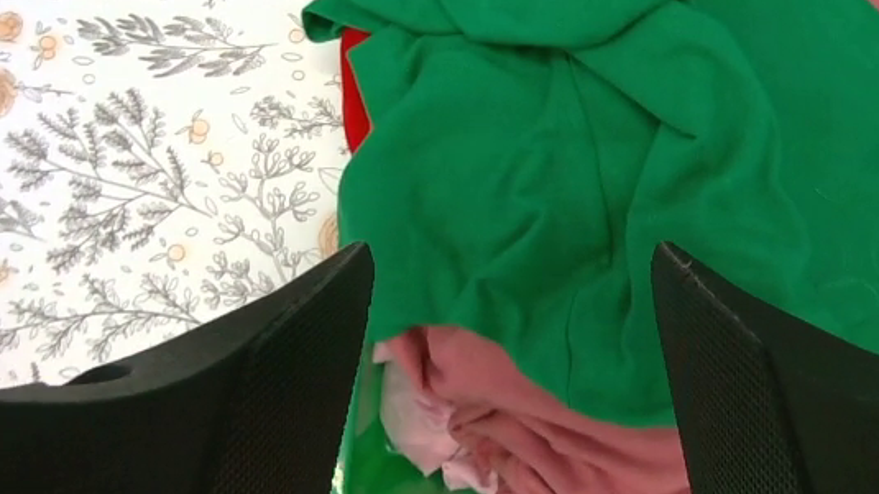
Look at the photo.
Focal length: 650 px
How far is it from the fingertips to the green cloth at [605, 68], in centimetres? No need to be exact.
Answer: 8cm.
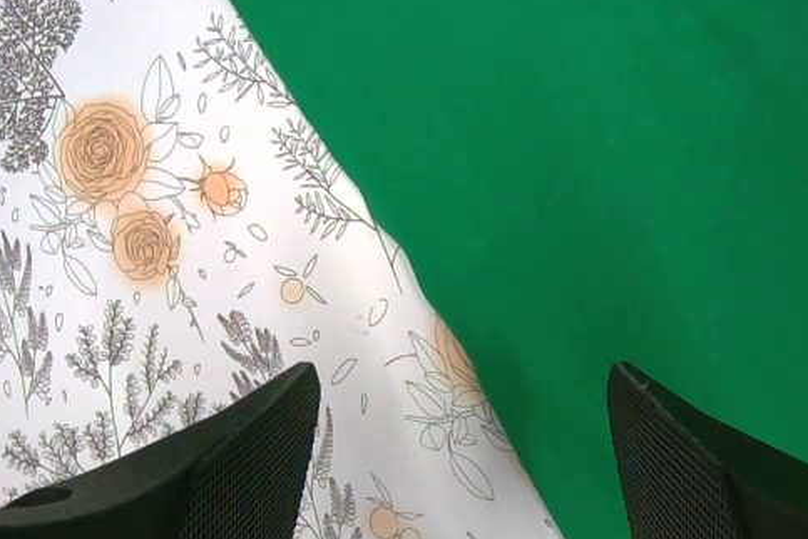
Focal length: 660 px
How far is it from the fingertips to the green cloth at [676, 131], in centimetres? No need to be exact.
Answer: 12cm.
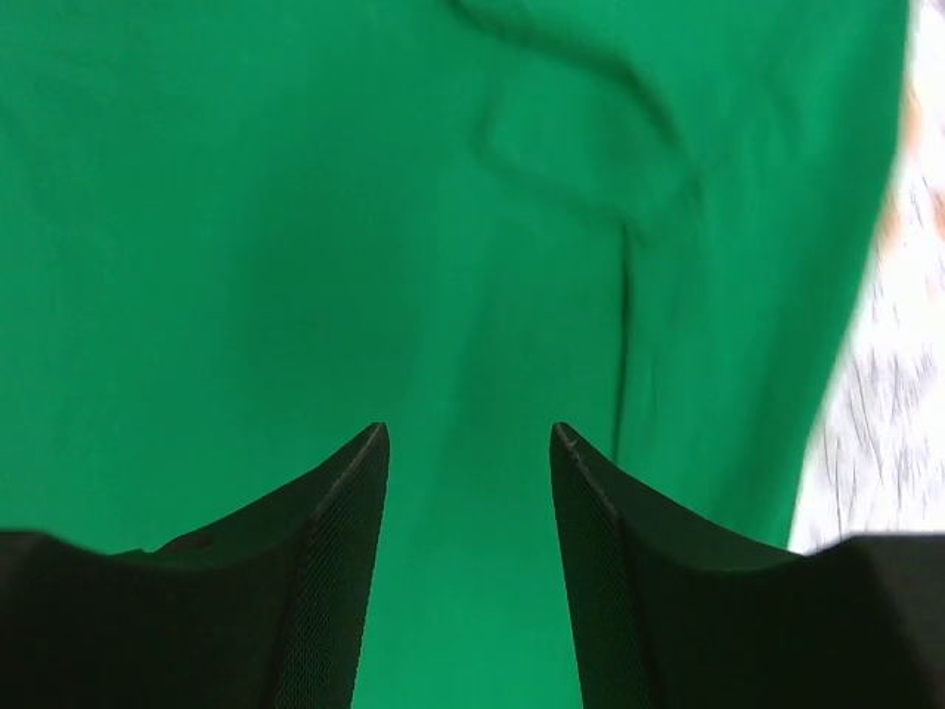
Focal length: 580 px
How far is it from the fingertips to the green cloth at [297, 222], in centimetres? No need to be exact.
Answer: 11cm.
